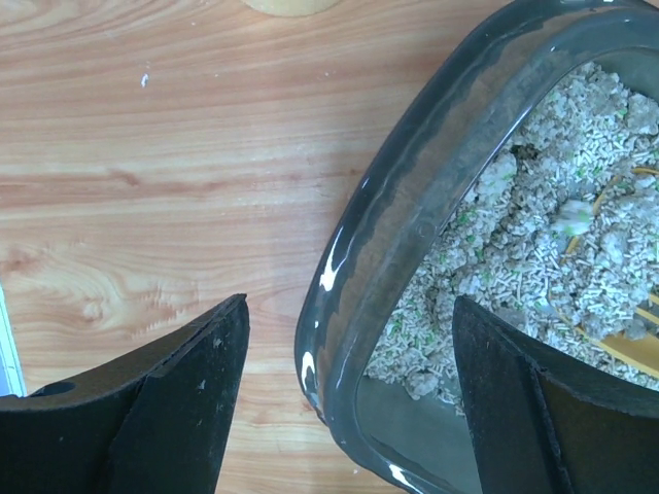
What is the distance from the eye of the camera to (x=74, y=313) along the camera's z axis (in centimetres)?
32.6

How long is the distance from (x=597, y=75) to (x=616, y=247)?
0.335 ft

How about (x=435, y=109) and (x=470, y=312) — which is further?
(x=435, y=109)

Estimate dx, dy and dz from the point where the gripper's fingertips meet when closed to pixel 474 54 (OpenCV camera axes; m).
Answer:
(0.051, -0.096, 0.026)

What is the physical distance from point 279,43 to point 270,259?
0.13m

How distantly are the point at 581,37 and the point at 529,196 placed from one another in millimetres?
111

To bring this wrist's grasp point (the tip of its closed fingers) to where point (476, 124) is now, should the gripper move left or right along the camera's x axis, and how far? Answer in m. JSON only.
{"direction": "right", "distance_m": 0.046}

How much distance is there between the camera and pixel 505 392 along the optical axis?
9.8 centimetres

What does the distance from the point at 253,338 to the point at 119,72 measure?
0.19 metres

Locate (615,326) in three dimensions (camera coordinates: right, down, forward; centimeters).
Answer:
(17.9, 5.0, 26.7)

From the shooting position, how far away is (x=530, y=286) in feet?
0.87

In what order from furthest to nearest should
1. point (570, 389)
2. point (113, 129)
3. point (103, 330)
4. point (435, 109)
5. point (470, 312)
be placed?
point (103, 330)
point (113, 129)
point (435, 109)
point (470, 312)
point (570, 389)

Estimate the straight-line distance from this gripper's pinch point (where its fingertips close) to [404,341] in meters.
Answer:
0.14

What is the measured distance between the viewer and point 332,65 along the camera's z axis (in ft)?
0.88

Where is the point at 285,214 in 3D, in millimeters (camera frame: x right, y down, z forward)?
(-28, -21, 291)

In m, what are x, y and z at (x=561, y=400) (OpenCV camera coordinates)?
(0.039, 0.026, 0.072)

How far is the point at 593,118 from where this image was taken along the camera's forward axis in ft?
0.76

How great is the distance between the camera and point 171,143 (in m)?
0.29

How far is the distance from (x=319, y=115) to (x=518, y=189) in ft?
0.41

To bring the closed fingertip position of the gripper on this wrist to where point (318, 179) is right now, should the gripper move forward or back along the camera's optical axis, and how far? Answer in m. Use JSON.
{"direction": "forward", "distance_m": 0.134}

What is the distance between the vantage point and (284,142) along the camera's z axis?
281 mm

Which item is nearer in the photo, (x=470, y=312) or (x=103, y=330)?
(x=470, y=312)

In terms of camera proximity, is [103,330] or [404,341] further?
[103,330]

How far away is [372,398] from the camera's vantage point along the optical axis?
273mm

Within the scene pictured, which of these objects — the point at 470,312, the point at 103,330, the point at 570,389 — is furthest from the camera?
the point at 103,330

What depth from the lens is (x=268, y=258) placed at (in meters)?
0.30

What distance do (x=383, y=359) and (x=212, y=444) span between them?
18.5cm
